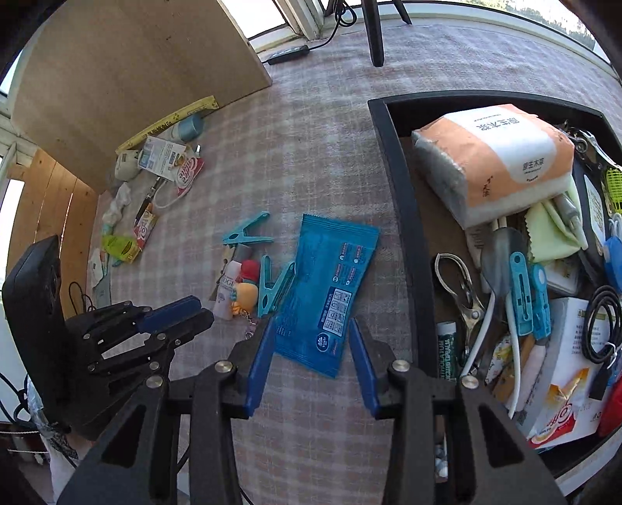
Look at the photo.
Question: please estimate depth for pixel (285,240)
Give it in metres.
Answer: 0.213 m.

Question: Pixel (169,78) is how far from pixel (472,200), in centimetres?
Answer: 38.7 cm.

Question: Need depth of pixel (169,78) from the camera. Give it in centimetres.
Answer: 22.4 cm.

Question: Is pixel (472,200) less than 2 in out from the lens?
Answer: Nope.

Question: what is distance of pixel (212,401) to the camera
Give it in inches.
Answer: 2.3 in.

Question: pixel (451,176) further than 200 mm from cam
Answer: Nope.

